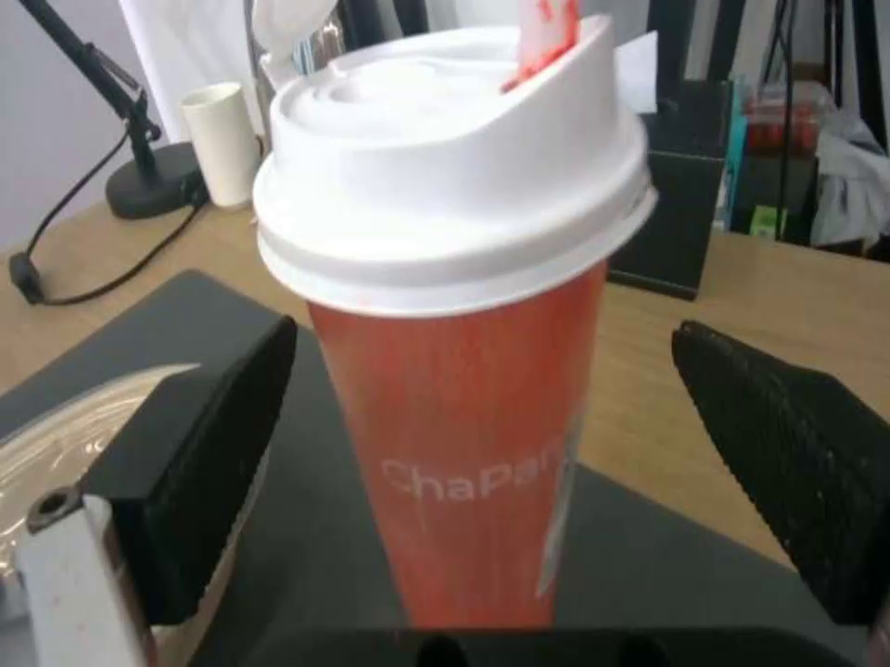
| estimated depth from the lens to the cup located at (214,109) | 49.5 centimetres. |
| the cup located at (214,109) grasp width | 6.6 centimetres. |
